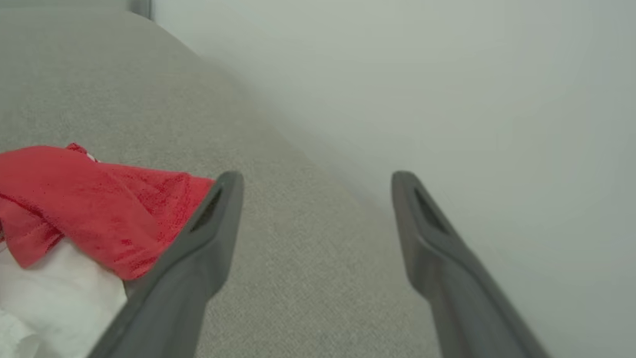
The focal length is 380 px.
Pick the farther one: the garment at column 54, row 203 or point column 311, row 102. Point column 311, row 102
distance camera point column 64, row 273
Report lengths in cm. 24.1 centimetres
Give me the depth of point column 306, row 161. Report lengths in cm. 47.6 centimetres
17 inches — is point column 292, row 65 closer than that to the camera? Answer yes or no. No
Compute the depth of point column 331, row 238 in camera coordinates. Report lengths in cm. 38.1 centimetres
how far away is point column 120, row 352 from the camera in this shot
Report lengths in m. 0.061 metres
